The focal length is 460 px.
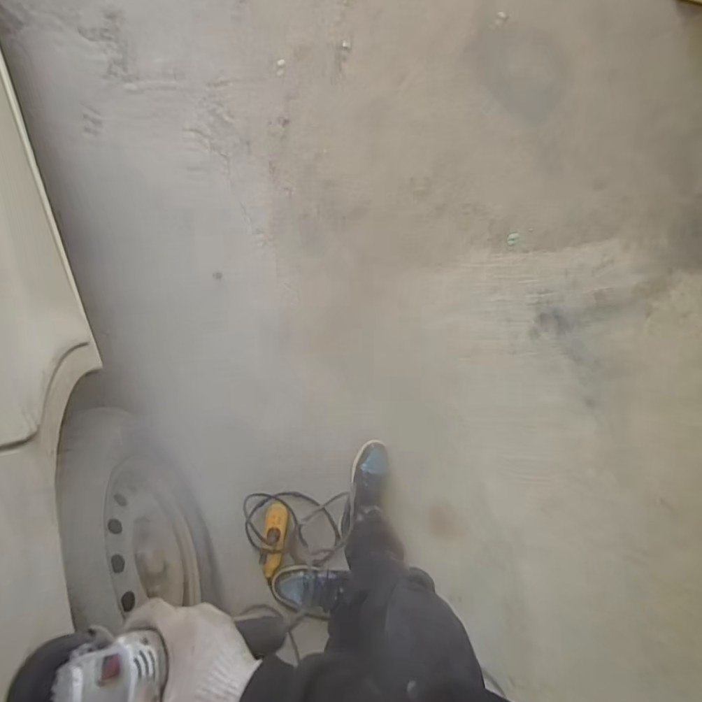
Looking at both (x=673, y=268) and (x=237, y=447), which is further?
(x=673, y=268)

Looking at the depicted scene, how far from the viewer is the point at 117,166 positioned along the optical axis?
1.08 metres

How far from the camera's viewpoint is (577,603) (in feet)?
3.99

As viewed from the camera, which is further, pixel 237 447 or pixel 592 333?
pixel 592 333

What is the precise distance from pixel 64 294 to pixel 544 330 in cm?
111.7

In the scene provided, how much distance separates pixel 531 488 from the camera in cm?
125.2

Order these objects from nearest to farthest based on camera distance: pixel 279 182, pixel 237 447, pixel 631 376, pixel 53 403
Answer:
pixel 53 403, pixel 237 447, pixel 279 182, pixel 631 376

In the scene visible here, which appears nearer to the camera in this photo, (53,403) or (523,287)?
(53,403)

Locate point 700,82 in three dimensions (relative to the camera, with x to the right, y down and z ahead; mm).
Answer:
(960, -737, 1255)

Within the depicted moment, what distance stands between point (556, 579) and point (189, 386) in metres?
1.07

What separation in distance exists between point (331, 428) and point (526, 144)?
0.93 meters

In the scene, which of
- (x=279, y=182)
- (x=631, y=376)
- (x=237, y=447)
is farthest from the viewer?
(x=631, y=376)

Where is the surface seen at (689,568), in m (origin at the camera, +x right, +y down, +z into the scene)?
(0.897, 0.578, 1.215)

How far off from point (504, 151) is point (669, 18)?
575 millimetres

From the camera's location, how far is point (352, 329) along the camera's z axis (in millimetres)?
1214

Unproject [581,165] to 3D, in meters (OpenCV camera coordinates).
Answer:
(0.638, -0.514, 1.267)

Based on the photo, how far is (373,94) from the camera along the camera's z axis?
1200 mm

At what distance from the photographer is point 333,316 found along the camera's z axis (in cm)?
120.4

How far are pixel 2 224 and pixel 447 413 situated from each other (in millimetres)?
1035

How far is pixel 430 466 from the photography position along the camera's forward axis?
124.5 cm

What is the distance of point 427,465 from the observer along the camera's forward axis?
1244 millimetres

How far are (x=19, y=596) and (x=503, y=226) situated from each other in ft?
4.08

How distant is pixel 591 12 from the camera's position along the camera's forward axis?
4.088ft
